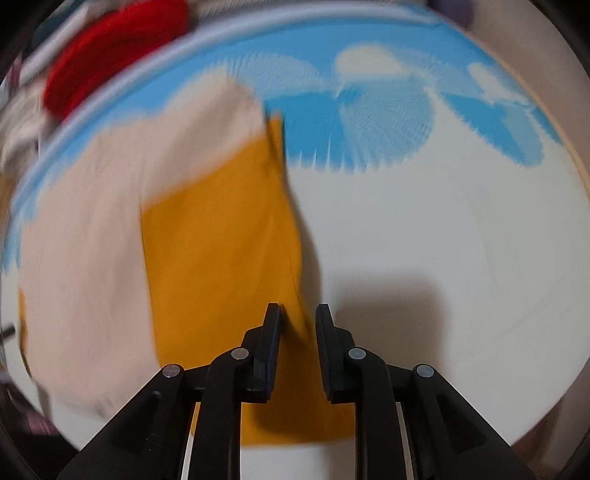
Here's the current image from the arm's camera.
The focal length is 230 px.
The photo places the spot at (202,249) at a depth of 15 centimetres.
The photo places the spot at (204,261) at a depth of 14 centimetres.
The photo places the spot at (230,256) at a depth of 14 centimetres.
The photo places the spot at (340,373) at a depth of 7 centimetres.
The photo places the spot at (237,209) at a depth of 15 centimetres.
